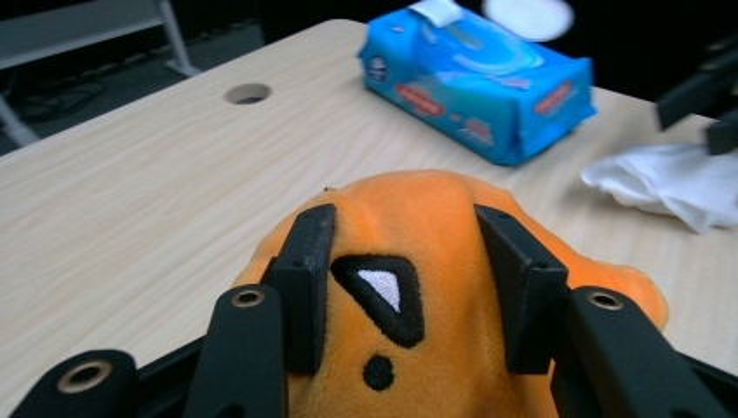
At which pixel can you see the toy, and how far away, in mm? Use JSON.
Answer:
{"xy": [436, 262], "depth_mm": 88}

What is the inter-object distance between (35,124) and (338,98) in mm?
1855

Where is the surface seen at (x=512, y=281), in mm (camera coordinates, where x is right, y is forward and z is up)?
(30, 78, -15)

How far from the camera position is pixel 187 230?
27.3 cm

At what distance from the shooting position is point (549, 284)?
0.072m

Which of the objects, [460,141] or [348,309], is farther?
[460,141]

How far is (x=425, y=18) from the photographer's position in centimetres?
36.3

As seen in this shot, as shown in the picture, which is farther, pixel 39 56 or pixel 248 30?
pixel 248 30

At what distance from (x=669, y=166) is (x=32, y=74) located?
95.82 inches

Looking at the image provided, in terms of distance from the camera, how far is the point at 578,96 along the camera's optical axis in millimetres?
327

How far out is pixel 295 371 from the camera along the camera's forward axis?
0.076m

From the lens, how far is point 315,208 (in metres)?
0.098

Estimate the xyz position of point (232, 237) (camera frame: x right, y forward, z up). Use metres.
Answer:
(-0.097, 0.268, -0.020)

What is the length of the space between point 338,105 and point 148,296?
0.825 ft

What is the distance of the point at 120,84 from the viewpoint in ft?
6.109

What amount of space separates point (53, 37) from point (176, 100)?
1747mm

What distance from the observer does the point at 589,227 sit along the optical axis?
0.272m

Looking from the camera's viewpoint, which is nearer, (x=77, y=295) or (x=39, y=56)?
(x=77, y=295)
